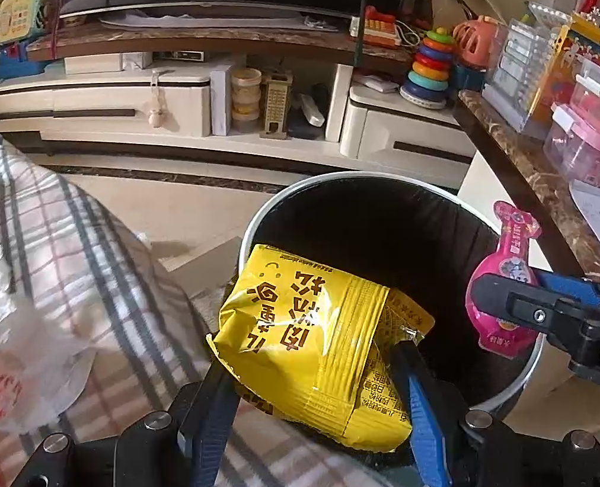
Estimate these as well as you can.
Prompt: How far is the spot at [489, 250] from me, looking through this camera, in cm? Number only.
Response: 26.1

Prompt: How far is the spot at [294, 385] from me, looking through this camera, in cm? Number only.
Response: 9.3

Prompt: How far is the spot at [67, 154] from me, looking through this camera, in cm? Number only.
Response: 113.0

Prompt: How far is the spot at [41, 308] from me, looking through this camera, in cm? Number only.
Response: 18.4

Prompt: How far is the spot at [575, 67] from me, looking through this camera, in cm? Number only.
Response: 43.8

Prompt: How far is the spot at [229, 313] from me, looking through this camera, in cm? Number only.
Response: 10.3

